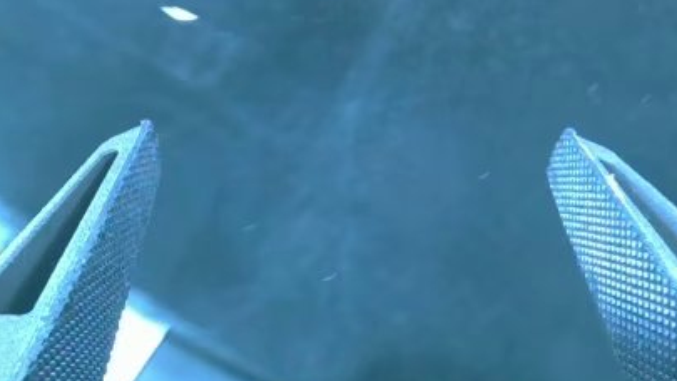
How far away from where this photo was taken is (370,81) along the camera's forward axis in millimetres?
375

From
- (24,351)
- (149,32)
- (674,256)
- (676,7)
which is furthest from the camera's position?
(149,32)

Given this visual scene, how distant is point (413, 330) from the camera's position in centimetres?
35.6

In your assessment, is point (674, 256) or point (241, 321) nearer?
point (674, 256)

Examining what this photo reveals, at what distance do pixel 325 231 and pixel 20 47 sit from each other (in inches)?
10.92

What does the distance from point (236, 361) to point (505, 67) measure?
26.8 centimetres

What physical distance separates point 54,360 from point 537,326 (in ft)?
1.050

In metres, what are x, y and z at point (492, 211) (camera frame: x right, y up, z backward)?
(0.099, -0.013, -0.357)

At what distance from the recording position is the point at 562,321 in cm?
34.5

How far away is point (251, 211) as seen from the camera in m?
0.376

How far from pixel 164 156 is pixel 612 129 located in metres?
0.302

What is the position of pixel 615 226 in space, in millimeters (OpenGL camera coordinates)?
(55, -7, -111)

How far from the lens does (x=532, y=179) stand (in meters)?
0.356

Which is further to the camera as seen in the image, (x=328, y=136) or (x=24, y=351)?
(x=328, y=136)

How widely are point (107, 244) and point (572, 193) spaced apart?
0.103m

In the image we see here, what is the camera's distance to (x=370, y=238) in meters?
0.365

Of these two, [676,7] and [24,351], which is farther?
[676,7]

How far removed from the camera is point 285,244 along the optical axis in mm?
371

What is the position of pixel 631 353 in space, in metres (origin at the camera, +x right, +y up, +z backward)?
(0.054, -0.030, -0.103)

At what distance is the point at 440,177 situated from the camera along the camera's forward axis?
1.191 feet

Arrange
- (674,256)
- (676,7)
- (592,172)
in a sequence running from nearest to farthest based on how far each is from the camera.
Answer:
(674,256) < (592,172) < (676,7)

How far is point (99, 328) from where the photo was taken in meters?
0.096

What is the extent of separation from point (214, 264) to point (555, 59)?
0.267 metres
